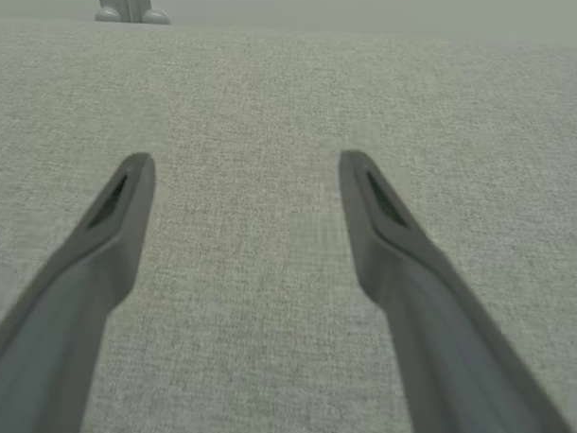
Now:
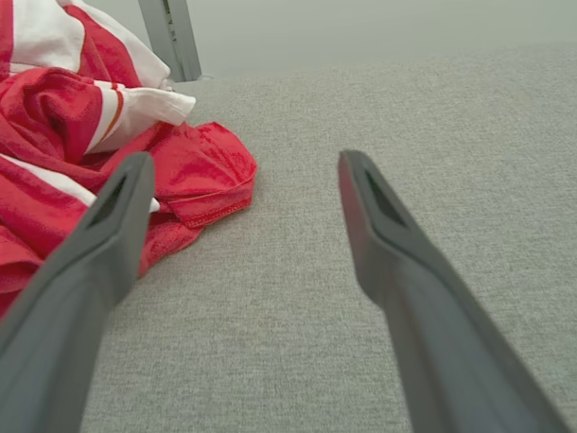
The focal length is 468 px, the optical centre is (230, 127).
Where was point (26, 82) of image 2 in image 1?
out of view
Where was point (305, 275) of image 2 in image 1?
out of view
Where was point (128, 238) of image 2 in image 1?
on the gripper
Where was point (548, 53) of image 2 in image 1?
out of view
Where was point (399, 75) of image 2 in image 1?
[387, 61]
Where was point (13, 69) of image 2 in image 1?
out of view
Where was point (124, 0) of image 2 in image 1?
out of view
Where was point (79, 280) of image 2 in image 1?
on the gripper
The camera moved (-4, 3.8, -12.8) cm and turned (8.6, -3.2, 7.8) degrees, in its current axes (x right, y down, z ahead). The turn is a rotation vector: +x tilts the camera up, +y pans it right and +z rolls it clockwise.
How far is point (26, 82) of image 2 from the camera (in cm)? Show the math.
In image 1: out of view, so can't triangulate
Depth by eye ≈ 22.8 cm
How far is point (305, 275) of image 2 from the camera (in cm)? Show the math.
In image 1: out of view, so can't triangulate
Depth by eye ≈ 25.6 cm
